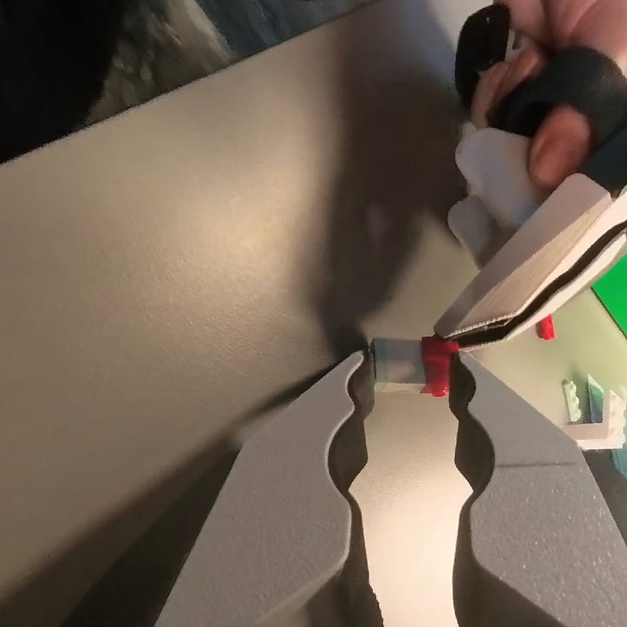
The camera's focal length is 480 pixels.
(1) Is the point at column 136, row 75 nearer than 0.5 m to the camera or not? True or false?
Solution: True
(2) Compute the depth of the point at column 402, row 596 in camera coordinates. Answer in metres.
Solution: 0.142
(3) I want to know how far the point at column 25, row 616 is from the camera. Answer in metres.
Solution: 0.088
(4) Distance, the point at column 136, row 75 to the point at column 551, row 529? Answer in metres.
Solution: 0.302
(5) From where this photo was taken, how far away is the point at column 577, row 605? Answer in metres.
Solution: 0.054
